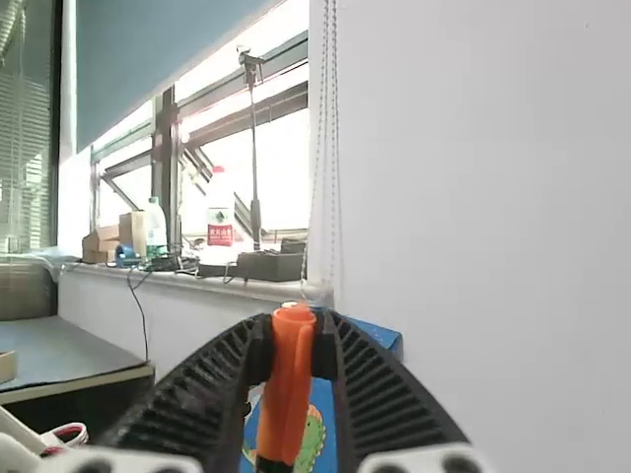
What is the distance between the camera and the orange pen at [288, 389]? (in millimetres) 122 millimetres
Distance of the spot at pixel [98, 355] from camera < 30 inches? no
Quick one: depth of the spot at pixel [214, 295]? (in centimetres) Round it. 115 centimetres
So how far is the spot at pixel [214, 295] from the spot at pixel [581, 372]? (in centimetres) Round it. 88 centimetres
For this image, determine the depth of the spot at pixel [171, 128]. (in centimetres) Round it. 208 centimetres
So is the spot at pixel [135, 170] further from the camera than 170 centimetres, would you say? yes
